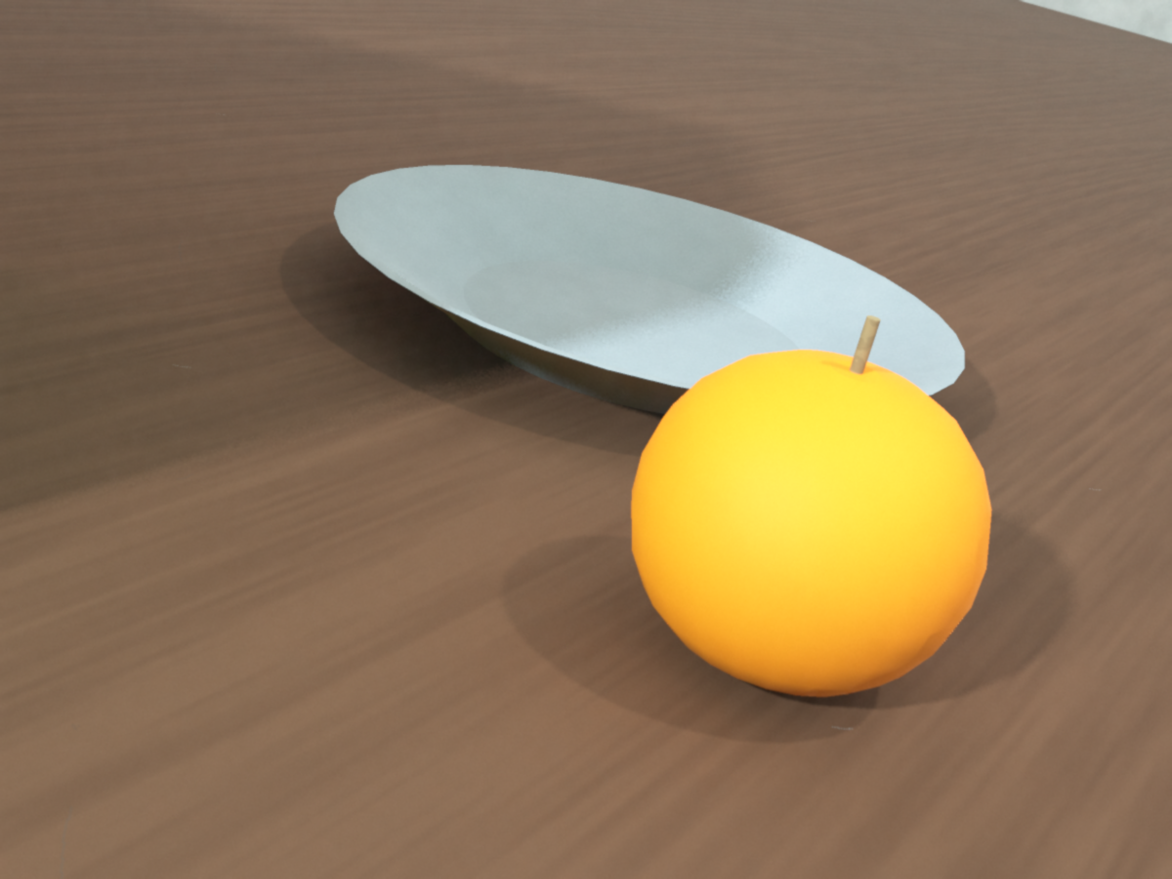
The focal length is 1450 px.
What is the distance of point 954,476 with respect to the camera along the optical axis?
0.244 m

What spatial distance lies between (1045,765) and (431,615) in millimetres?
116

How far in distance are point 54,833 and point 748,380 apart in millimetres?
131

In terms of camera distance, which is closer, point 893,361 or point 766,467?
point 766,467

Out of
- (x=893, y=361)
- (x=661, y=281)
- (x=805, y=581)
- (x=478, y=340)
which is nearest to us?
(x=805, y=581)

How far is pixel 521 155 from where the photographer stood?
1.988 ft

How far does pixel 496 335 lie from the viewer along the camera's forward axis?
0.349m

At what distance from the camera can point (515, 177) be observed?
0.486m

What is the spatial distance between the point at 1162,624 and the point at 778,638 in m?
0.136

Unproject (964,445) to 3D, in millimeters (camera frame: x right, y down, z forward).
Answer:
(66, 1, 252)

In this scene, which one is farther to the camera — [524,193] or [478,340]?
[524,193]

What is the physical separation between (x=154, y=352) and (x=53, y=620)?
0.117 metres

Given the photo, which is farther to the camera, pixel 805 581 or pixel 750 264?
pixel 750 264

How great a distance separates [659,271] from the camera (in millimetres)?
479

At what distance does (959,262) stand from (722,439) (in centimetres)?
40.0

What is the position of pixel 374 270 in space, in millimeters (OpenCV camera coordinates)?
(-63, -50, 431)

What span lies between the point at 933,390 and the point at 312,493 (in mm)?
169

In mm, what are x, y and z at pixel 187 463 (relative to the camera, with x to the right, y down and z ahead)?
(-81, 5, 295)

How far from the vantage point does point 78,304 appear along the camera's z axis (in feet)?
1.171

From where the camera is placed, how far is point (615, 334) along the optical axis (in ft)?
1.364

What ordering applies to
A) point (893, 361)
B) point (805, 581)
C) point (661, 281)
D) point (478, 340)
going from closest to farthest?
point (805, 581), point (478, 340), point (893, 361), point (661, 281)

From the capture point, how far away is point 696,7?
125.5cm

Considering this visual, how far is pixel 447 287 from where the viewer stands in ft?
1.353
